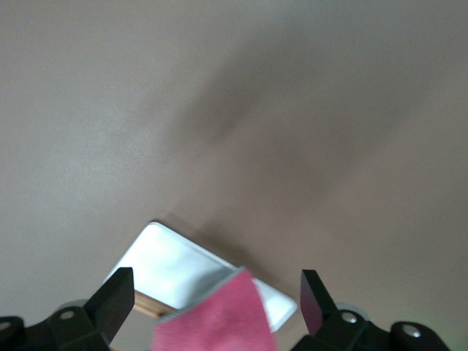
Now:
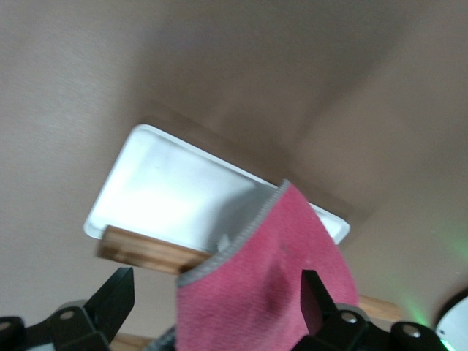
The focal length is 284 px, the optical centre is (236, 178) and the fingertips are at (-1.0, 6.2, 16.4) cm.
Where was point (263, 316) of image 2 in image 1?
out of view
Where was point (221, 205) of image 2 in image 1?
[198, 279]
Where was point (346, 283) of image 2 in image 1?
[267, 343]
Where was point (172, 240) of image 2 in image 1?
[160, 299]
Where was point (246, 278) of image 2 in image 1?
[194, 326]
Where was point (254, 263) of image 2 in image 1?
[201, 318]
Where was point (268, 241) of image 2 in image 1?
[215, 306]
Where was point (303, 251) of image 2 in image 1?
[240, 316]
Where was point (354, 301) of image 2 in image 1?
out of view
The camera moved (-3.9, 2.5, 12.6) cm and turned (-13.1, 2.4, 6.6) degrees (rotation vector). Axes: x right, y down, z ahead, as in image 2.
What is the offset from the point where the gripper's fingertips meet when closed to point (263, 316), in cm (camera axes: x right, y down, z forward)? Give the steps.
Match in image 1: out of view, so can't triangulate
Depth ≈ 14.9 cm
Right of the camera = (x − centre x) × depth / focal length = (263 − 236) × 14.9 / 284 = 1.4 cm
Down from the camera = (y − centre y) × depth / focal length = (316 − 178) × 14.9 / 284 = 7.2 cm
From the fingertips = (right, down, depth) − fingertips = (1.4, 7.2, 14.9) − (-1.0, 6.2, 16.4) = (2.4, 1.0, -1.5) cm
Would the fingertips close on that exact spot? maybe
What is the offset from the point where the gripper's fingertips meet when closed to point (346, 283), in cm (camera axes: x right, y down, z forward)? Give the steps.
Match in image 1: (267, 343)
Lens distortion: small
Corrected for the turn = (267, 343) rotated by (13.1, -2.4, -6.6) degrees = (266, 261)
Shift in x = 266 − 346 = -80 px
Pixels from centre = 266 − 236 = 30 px
Depth = (focal length × move right − pixels from centre × move ahead) / shift = (284 × (-3.9) − 30 × 12.6) / (-80) = (-1107.6 − 378) / (-80) = -1485.6 / (-80) = 18.6 cm
Right of the camera = (x − centre x) × depth / focal length = (346 − 236) × 18.6 / 284 = 7.2 cm
Down from the camera = (y − centre y) × depth / focal length = (283 − 178) × 18.6 / 284 = 6.9 cm
From the fingertips = (right, down, depth) − fingertips = (7.2, 6.9, 18.6) − (-1.0, 6.2, 16.4) = (8.2, 0.7, 2.2) cm
Would the fingertips close on that exact spot? no
